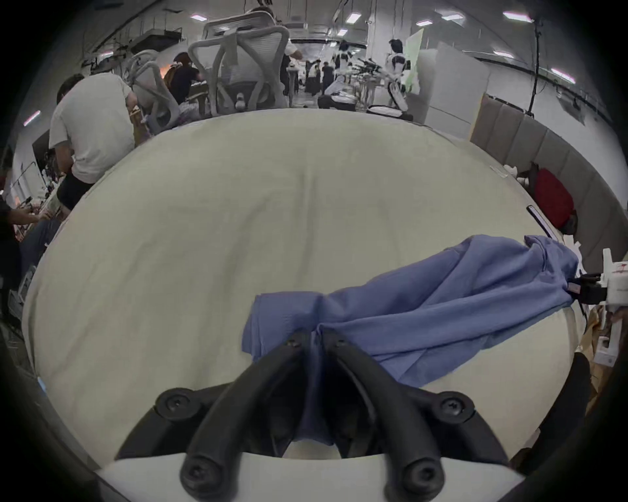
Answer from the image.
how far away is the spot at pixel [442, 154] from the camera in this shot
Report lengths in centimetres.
Somewhere near 41.7 centimetres.
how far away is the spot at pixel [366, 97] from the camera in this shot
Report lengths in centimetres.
Somewhere near 266.9 centimetres.
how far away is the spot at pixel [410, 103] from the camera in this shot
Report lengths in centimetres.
Somewhere near 238.9 centimetres.
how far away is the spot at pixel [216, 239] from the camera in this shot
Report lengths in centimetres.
Somewhere near 17.9 centimetres.
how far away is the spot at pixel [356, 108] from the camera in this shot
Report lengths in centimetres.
Somewhere near 284.1 centimetres.
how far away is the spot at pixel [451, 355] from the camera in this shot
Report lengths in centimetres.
Somewhere near 10.2 centimetres.
